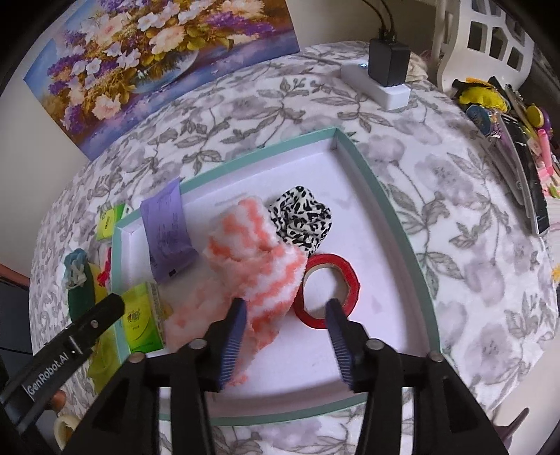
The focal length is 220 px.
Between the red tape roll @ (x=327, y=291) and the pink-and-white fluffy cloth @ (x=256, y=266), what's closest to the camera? the pink-and-white fluffy cloth
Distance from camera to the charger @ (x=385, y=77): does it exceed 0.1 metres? yes
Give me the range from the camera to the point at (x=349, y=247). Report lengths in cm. approximately 17.9 centimetres
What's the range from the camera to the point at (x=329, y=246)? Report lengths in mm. approximately 183 millimetres
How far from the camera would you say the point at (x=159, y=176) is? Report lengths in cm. approximately 26.5 centimetres
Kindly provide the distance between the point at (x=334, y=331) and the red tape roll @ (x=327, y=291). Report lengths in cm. approximately 7.8 centimetres
